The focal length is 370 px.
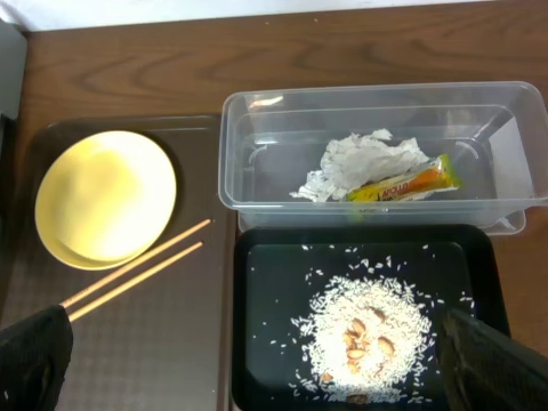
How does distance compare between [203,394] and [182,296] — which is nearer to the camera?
[203,394]

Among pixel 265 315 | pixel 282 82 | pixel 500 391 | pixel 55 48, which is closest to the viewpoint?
pixel 500 391

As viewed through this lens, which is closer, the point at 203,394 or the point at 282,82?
the point at 203,394

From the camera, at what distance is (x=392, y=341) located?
398 mm

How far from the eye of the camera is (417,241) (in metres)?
0.434

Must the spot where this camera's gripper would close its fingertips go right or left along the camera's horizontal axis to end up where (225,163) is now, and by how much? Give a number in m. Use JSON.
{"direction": "left", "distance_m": 0.042}

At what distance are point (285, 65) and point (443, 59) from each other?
21.5 centimetres

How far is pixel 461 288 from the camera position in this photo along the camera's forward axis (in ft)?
1.364

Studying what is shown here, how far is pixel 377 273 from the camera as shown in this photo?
0.425m

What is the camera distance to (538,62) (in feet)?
1.678

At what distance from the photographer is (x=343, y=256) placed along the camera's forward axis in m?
0.434

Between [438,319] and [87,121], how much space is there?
512 mm

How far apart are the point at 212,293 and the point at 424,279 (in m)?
0.237

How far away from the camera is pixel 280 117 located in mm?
431

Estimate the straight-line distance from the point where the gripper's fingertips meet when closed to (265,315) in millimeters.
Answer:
332

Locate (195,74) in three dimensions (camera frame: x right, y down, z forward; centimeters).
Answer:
(-11.5, -19.1, 53.2)

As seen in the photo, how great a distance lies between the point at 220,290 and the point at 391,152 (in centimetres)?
25.7

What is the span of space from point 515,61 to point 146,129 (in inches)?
19.97

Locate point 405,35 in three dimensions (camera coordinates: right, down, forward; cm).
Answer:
(18.7, -24.1, 53.7)

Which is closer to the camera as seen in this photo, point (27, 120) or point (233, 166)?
point (233, 166)

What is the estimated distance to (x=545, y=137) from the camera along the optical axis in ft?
1.209

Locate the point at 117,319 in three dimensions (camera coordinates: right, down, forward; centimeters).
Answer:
(-18.3, 13.3, 41.9)

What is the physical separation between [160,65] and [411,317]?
47.7 cm

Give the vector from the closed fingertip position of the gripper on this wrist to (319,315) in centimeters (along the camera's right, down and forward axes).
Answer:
(5.6, 8.7, 31.7)

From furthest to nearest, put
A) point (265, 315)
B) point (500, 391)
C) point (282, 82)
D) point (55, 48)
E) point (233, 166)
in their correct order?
1. point (55, 48)
2. point (282, 82)
3. point (265, 315)
4. point (233, 166)
5. point (500, 391)

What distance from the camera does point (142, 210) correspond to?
461mm

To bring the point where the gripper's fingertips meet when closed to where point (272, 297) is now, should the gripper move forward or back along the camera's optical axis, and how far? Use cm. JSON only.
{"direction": "forward", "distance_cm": 32.7}
